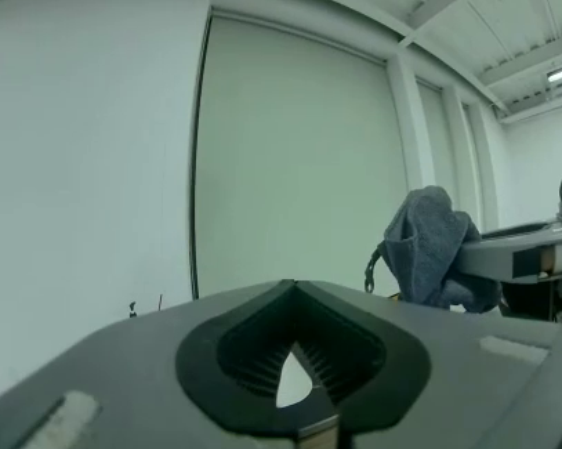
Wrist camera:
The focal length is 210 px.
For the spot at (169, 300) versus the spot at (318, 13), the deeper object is the spot at (318, 13).
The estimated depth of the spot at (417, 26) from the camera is 100 centimeters.
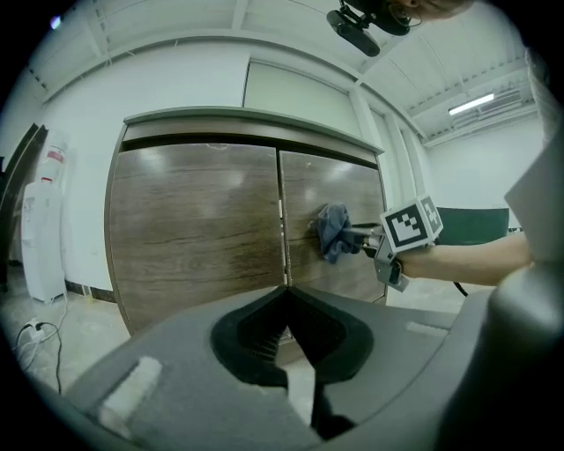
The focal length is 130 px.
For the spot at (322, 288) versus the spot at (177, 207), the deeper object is the spot at (322, 288).
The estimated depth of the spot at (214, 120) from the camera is 22 centimeters.
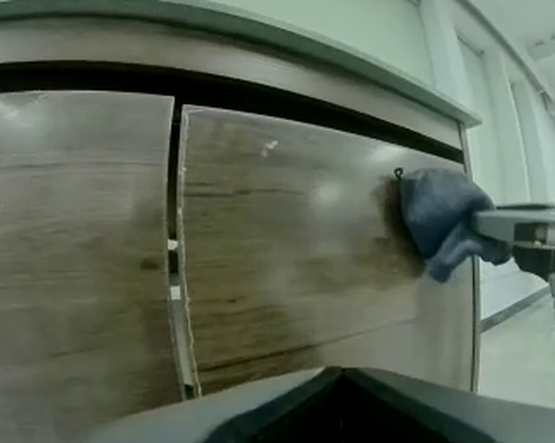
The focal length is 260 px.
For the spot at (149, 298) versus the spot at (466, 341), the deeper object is the spot at (466, 341).
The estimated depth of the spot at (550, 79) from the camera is 198 centimeters.
